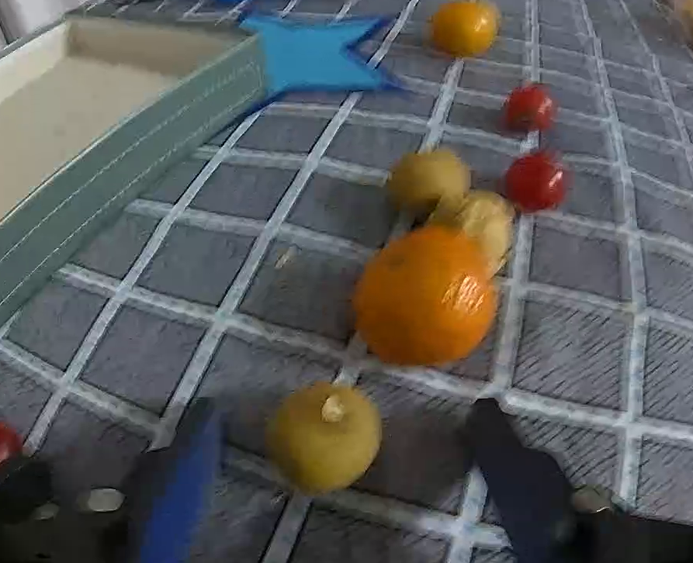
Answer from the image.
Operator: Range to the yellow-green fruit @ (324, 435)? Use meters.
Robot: 0.10 meters.
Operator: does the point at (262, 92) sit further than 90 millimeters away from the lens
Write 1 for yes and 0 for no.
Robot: 1
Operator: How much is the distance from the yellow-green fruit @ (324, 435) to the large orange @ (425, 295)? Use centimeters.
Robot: 4 centimeters.
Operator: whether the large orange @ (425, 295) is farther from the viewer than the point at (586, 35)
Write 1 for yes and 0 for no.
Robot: 0
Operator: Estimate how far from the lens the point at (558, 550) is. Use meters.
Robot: 0.06 meters.
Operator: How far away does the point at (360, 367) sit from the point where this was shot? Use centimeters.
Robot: 13 centimeters.
